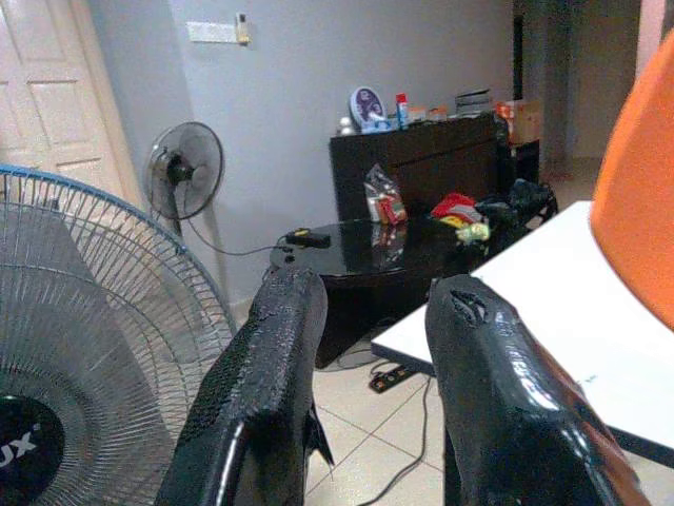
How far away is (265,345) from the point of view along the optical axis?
0.066m

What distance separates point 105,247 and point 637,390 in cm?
44.9

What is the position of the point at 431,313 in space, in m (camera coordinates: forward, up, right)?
(0.103, -0.015, 0.021)

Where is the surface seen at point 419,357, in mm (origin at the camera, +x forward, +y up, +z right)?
(436, -107, 79)

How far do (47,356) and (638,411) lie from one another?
452 millimetres

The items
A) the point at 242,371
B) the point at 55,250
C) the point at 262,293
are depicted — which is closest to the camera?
the point at 242,371

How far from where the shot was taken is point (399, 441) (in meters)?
1.068

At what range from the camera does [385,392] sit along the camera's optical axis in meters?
1.237

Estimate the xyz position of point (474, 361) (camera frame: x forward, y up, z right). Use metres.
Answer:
(0.069, -0.017, 0.021)

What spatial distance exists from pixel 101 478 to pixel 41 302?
13.8 cm

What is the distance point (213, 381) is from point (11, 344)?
12.45 inches

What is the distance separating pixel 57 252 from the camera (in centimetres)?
31.0

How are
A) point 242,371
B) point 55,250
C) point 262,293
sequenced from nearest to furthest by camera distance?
point 242,371 → point 262,293 → point 55,250

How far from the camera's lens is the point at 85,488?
12.32 inches

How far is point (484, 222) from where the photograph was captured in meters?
1.368

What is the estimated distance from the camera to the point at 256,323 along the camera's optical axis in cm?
7.2

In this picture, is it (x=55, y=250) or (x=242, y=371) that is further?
(x=55, y=250)

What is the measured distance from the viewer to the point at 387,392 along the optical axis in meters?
1.237

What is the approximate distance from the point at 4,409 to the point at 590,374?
1.526 feet

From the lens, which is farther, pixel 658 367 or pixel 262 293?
pixel 658 367

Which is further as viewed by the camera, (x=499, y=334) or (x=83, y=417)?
(x=83, y=417)

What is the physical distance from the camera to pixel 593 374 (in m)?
0.390

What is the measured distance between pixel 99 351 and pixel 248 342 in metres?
0.315
